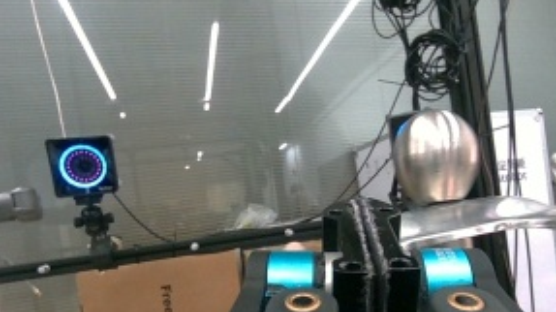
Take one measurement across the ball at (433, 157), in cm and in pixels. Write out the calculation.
True span ≈ 3.1 cm
Opposite edges: (394, 159), (480, 156)
Apparent span = √((480 - 394)² + (159 - 156)²) = 86 px
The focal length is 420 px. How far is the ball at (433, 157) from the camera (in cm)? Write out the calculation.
Distance = focal length × true span / apparent span = 420 × 3.1 / 86 = 15.1 cm
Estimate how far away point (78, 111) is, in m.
2.514
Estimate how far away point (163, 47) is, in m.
2.644
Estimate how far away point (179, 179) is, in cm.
267.0
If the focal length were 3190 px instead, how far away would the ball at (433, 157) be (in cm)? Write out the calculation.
Distance = focal length × true span / apparent span = 3190 × 3.1 / 86 = 115.0 cm
